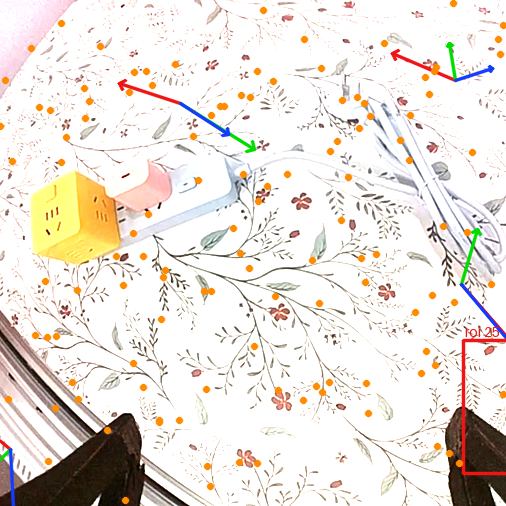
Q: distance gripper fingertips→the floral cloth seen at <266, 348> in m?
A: 0.199
